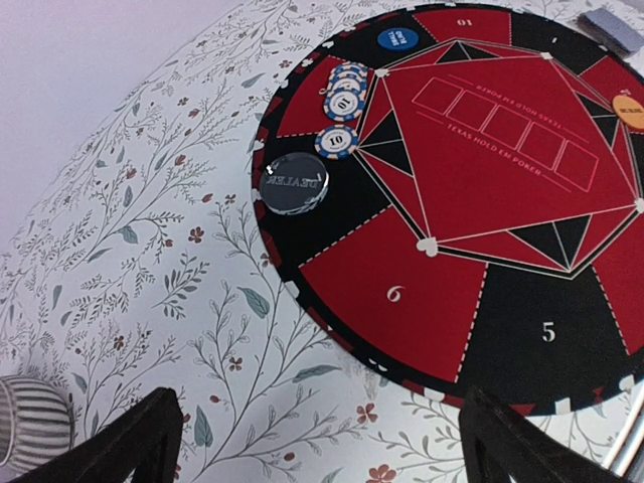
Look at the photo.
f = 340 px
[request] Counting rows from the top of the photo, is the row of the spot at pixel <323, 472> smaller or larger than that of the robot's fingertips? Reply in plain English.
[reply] The row number is larger for the spot at pixel <323, 472>.
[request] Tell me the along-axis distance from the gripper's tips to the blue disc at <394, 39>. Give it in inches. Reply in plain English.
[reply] The forward offset of the blue disc at <394, 39> from the gripper's fingertips along the approach axis is 14.0 inches.
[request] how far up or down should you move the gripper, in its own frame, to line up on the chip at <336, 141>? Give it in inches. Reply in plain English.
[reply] For the arm to point straight at the chip at <336, 141>, its up/down shift in the gripper's own frame is 1.4 inches up.
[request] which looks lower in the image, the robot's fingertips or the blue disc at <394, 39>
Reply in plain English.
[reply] The robot's fingertips are lower in the image.
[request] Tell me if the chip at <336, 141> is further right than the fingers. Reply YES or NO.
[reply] YES
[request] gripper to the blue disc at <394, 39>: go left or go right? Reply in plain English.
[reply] In this image, the blue disc at <394, 39> sits on the gripper's right.
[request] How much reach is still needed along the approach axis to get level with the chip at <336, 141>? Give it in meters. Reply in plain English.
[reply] In the gripper's forward direction, the gap from the tips to the chip at <336, 141> measures 0.248 meters.
